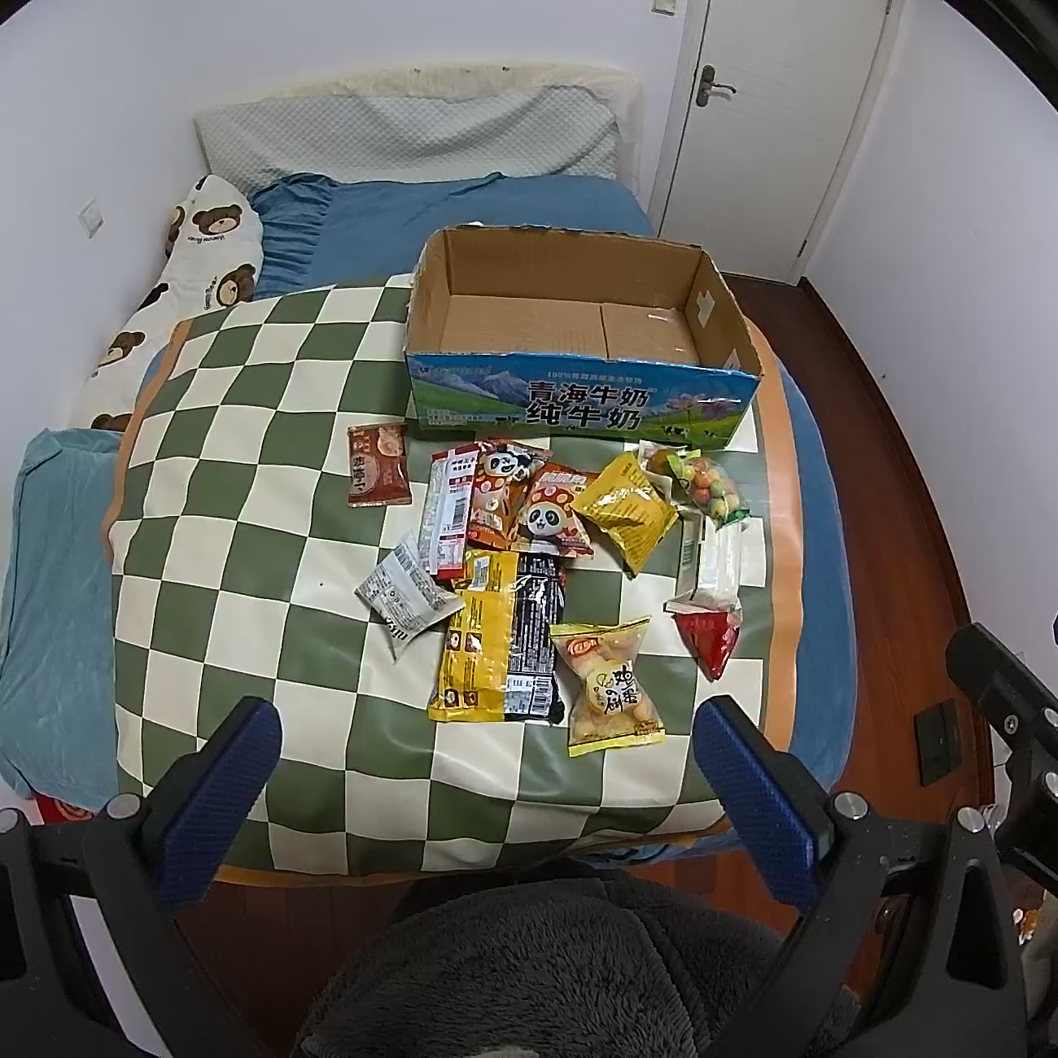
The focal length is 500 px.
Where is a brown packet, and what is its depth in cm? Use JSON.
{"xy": [374, 477], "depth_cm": 49.1}
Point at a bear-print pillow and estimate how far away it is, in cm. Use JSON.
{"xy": [207, 252], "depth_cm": 105.5}
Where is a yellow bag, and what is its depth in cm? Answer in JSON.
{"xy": [625, 508], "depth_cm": 42.3}
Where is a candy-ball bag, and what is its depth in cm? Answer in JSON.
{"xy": [707, 487], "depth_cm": 44.7}
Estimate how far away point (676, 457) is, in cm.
45.3
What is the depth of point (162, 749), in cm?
40.1
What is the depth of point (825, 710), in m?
0.431
